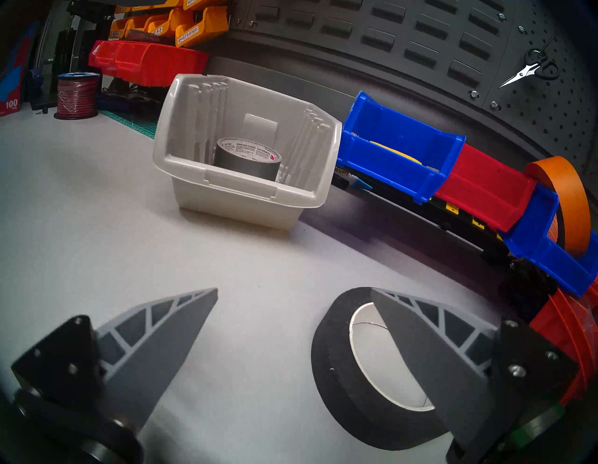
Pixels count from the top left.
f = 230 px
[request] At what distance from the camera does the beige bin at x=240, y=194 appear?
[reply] 193 mm
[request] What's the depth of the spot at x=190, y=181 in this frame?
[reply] 182 mm
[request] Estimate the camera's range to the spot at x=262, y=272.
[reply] 195 mm
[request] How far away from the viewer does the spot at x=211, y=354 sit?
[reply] 127 mm
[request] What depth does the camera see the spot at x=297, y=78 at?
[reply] 365 mm
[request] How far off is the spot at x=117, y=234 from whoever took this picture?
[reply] 176 mm
